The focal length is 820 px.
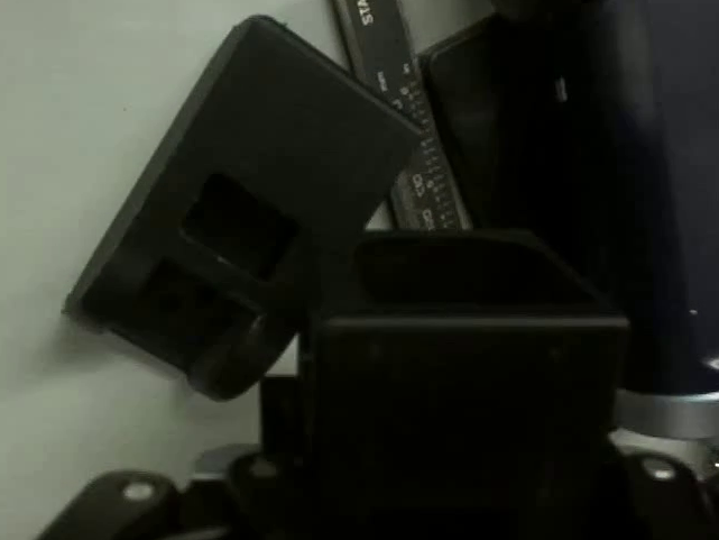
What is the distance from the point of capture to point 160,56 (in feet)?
0.673

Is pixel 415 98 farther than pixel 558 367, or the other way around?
pixel 415 98

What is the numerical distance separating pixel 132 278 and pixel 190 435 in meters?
0.072

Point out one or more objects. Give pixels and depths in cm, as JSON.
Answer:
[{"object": "steel caliper", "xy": [381, 39], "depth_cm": 21.5}]

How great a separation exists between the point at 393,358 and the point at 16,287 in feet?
0.409

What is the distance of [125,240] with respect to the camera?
0.168 metres

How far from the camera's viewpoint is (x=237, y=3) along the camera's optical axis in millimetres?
208

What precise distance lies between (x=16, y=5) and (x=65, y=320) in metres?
0.079

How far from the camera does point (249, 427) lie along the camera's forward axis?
0.231 m

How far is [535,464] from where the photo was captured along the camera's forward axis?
13.2cm

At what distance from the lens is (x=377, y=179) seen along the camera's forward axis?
0.180 meters

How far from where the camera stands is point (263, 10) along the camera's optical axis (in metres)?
0.210

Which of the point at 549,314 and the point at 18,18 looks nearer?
the point at 549,314

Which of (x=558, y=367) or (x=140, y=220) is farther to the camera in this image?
(x=140, y=220)

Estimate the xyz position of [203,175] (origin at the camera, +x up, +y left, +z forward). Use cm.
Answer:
(2.0, 3.2, 16.9)

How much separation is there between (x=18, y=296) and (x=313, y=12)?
10.5 cm

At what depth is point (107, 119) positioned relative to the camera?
0.669 feet

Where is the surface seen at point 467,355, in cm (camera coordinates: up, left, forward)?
(-1.3, -1.6, 12.4)
